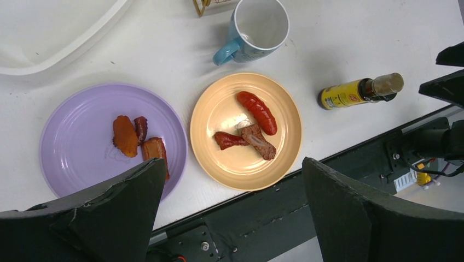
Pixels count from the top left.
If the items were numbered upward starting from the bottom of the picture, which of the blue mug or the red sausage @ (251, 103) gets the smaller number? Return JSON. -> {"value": "the red sausage"}
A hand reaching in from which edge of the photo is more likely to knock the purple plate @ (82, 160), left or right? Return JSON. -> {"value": "left"}
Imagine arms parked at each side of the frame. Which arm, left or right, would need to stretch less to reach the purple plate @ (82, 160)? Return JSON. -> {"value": "left"}
